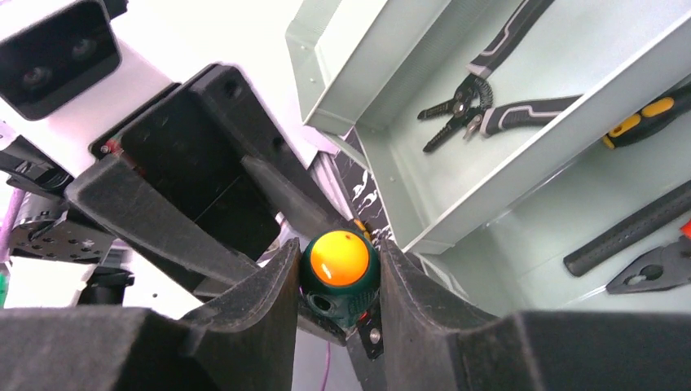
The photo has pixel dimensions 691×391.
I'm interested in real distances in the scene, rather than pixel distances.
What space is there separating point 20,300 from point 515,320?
0.434 meters

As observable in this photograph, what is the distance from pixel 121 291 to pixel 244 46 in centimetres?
38.9

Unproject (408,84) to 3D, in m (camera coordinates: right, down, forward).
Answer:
(0.061, -0.111, 0.342)

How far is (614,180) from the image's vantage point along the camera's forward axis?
1.007ft

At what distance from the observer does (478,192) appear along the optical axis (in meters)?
0.233

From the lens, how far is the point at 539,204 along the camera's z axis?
14.07 inches

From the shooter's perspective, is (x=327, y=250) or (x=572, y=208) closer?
(x=327, y=250)

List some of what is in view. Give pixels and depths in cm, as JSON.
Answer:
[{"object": "handle", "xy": [339, 269], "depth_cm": 12.7}]

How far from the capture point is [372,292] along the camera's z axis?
0.135m

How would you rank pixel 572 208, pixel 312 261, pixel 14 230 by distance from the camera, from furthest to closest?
1. pixel 572 208
2. pixel 14 230
3. pixel 312 261

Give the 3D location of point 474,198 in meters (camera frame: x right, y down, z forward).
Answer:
(0.086, -0.001, 0.237)

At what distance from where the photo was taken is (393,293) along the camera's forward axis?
0.087 m

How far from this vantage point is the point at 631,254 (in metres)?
0.285

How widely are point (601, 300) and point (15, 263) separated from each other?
1.552ft

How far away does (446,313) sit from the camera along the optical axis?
0.074 metres

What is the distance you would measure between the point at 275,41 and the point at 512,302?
0.496m

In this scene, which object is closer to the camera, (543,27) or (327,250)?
(327,250)

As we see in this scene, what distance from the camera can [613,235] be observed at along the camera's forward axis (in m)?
0.288
